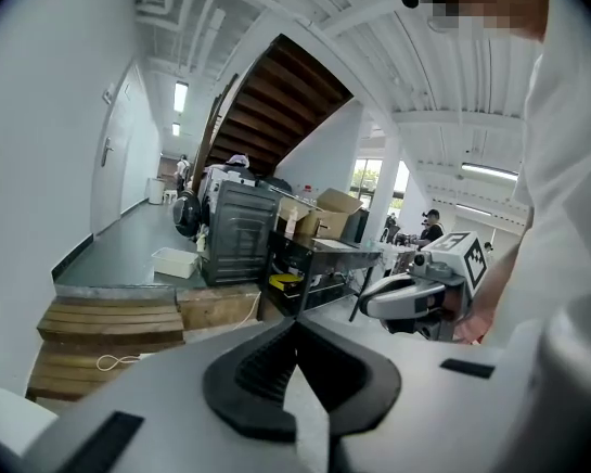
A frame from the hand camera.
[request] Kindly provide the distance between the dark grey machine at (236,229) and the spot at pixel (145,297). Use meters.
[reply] Approximately 0.914 m.
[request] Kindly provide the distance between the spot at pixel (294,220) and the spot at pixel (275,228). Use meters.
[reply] Approximately 0.215 m.
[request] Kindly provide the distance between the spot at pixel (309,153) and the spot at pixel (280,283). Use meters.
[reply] Approximately 2.086 m.
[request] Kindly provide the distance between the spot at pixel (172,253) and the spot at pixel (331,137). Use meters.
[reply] Approximately 2.515 m.
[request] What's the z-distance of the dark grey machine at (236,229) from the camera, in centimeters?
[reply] Approximately 123.9 cm.
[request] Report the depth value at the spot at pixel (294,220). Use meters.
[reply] Approximately 1.342 m.
